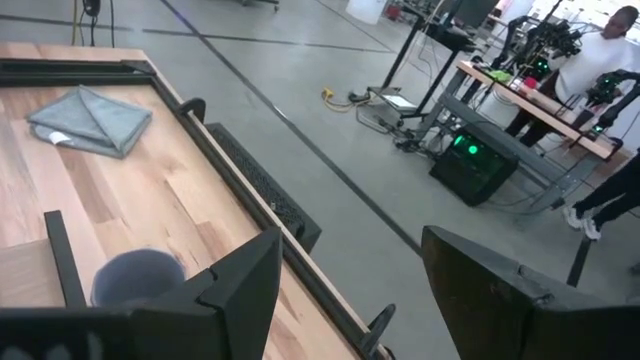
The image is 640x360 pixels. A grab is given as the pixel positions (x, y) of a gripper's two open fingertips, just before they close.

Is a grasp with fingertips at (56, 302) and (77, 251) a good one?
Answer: No

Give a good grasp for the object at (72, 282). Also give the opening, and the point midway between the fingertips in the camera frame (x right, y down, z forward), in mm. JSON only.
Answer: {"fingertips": [[41, 281], [91, 266]], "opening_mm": 33, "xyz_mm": [-211, 77, 267]}

